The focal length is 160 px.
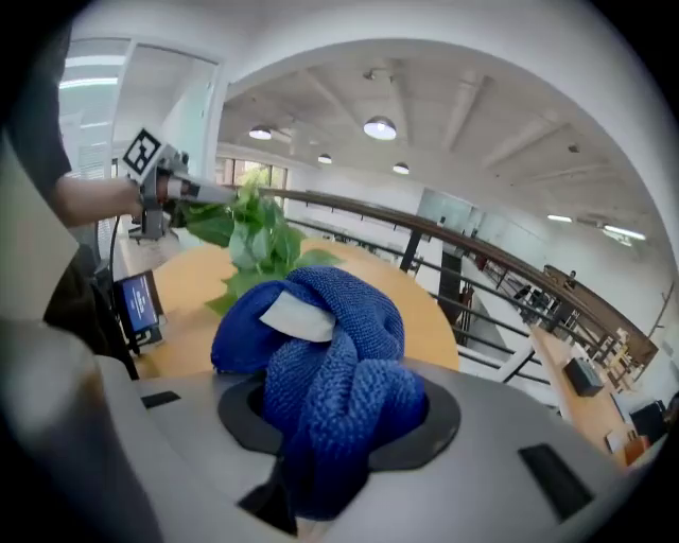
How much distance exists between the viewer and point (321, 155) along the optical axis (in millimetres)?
4897

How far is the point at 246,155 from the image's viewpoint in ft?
11.668

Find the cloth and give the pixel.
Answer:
(330, 362)

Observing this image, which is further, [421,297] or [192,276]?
[421,297]

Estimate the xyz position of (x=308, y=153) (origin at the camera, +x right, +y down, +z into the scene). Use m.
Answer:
(-1.073, -3.960, 4.506)

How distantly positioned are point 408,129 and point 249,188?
18.527 ft

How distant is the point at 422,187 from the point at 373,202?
1839 millimetres

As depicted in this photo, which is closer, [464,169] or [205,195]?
[205,195]

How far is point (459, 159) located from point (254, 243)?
6.586 metres

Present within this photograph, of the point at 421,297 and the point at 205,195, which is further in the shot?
the point at 421,297

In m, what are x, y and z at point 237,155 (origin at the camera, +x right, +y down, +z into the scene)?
(-2.858, -3.262, 3.375)

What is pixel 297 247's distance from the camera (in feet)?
0.889

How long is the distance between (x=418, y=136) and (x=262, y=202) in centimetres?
598.0

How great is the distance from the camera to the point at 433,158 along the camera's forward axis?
13.923 feet

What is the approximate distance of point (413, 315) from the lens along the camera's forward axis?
46.4 centimetres

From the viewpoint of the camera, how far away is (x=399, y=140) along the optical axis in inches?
158.37

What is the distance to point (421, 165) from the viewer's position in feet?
14.927

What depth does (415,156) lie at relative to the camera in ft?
14.513
